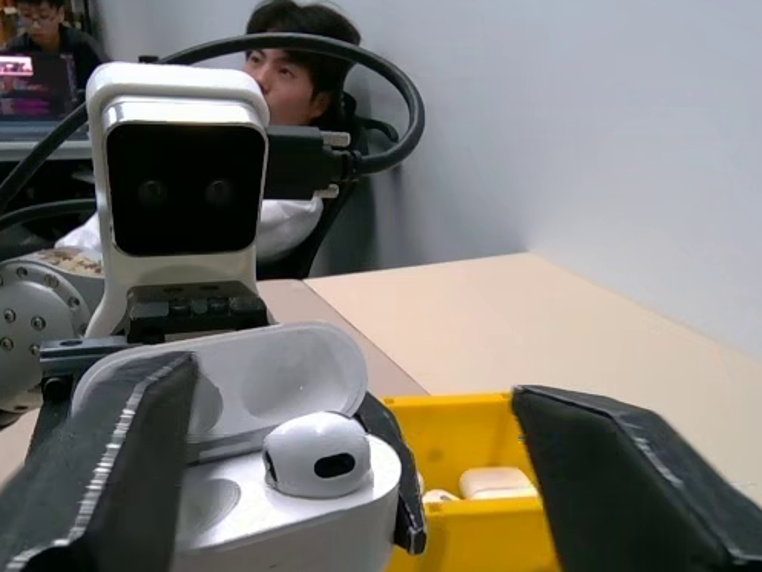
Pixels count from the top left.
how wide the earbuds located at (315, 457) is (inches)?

0.7

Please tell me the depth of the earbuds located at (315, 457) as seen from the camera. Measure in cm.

10.4

